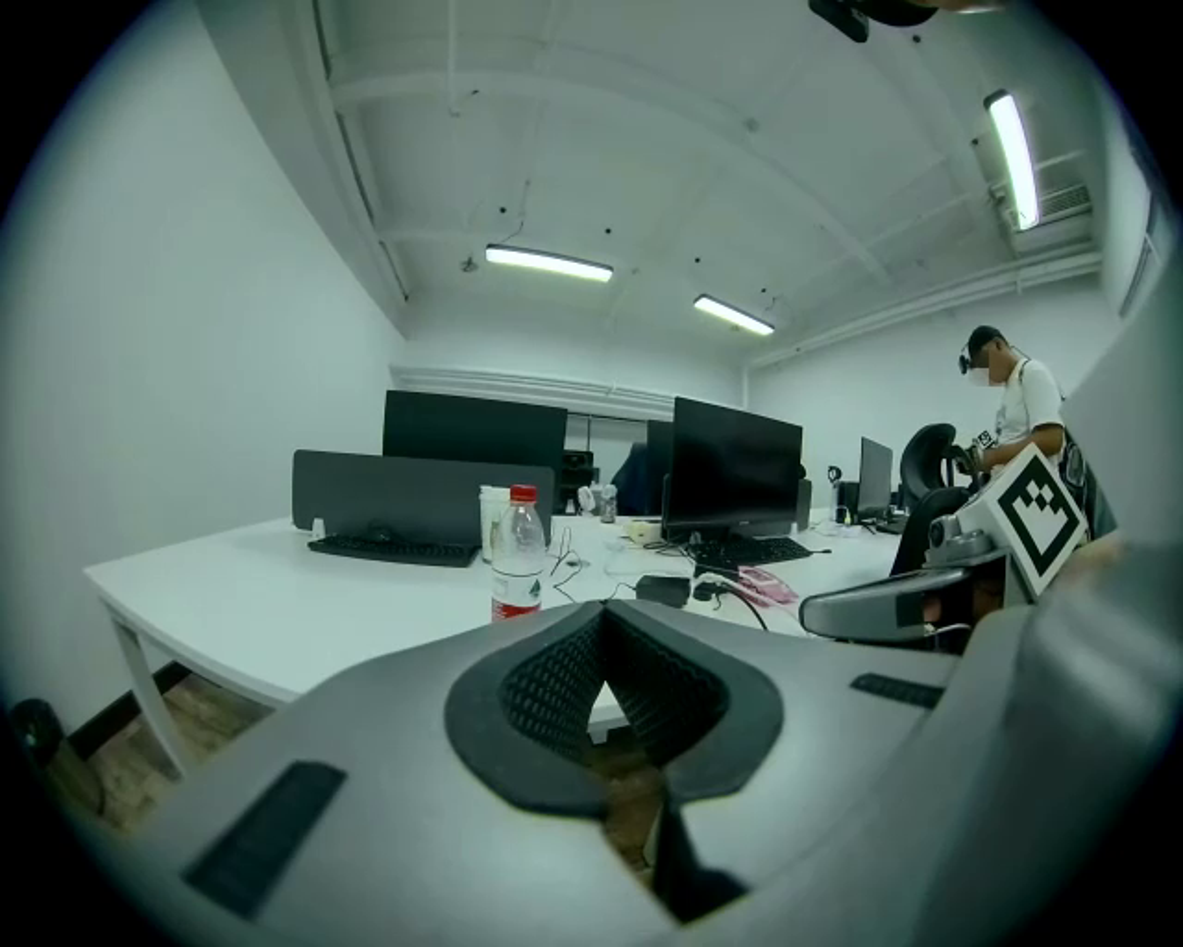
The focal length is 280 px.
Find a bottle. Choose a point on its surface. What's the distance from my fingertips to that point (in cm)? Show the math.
Where the fingertips would meet: pixel (614, 598), depth ≈ 11.0 cm
Bottle: pixel (520, 550), depth ≈ 31.2 cm
Forward = object depth − fingertip depth = 31.2 − 11.0 = 20.2 cm
Right of the fingertips ≈ -9.5 cm
Down from the fingertips ≈ 4.0 cm
Distance = √(forward² + right² + down²) = √(20.2² + (-9.5)² + 4.0²) = 22.7 cm
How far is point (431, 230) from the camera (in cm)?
200.0
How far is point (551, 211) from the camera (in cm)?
213.5
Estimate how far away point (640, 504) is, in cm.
155.5
